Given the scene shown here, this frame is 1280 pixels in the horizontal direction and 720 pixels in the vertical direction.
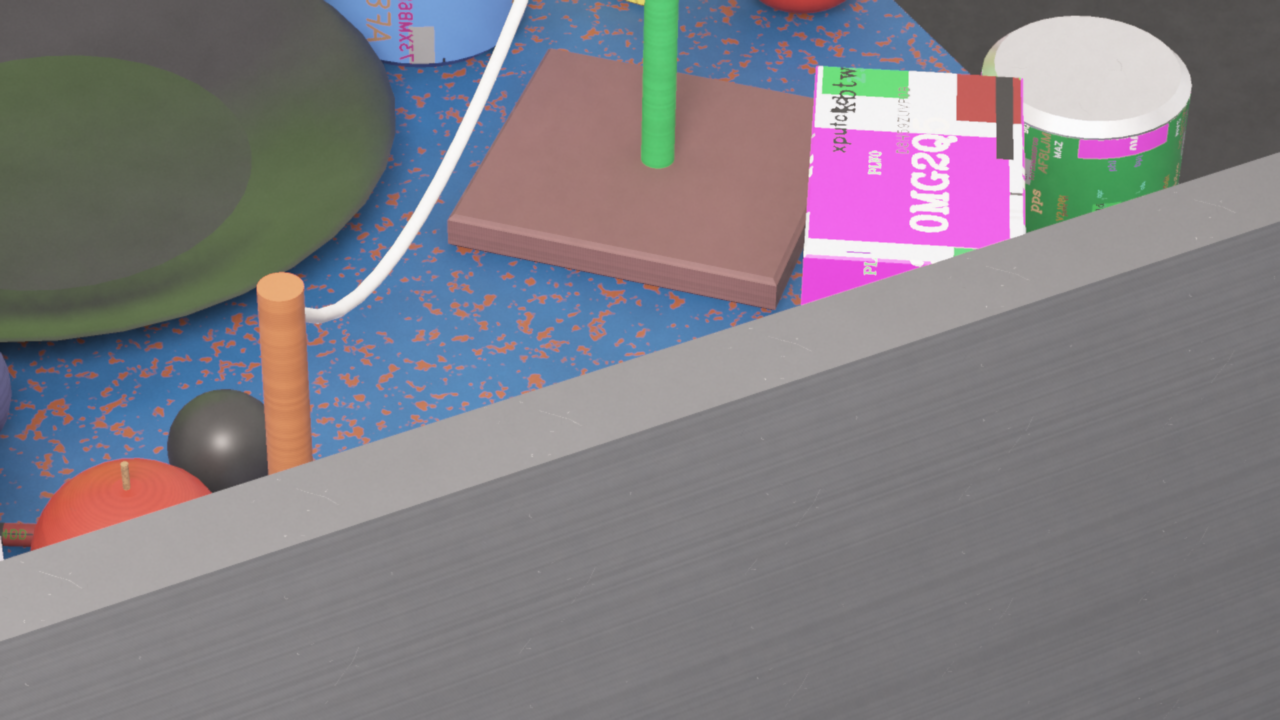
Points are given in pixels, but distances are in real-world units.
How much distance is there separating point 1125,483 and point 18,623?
0.249 metres

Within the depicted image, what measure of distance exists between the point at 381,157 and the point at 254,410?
0.169 m

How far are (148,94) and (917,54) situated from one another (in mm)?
313

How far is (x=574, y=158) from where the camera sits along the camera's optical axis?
1.393m

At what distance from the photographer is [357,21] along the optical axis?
145.3 cm

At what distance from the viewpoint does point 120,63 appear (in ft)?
4.780

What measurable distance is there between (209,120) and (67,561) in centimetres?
78.5

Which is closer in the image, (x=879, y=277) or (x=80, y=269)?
(x=879, y=277)

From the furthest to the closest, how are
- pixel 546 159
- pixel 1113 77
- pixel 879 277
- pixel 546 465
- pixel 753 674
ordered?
1. pixel 546 159
2. pixel 1113 77
3. pixel 879 277
4. pixel 753 674
5. pixel 546 465

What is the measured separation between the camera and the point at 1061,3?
268.3 cm

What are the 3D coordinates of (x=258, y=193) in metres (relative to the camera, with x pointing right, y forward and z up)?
(-0.147, 1.387, 0.064)

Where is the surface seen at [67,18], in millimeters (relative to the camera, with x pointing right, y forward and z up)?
(-233, 1472, 139)

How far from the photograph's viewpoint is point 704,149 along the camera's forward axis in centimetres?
139.9

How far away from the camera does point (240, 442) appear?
1231mm

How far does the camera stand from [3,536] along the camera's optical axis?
1.232m

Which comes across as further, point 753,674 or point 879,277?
point 879,277

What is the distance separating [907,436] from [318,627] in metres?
0.129

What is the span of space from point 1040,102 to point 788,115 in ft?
0.578

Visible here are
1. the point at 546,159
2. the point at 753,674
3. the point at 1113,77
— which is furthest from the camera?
the point at 546,159

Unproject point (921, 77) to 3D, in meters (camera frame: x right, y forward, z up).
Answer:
(0.091, 1.168, 0.091)

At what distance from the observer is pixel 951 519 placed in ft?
2.455

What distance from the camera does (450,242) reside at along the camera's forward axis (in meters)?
1.370
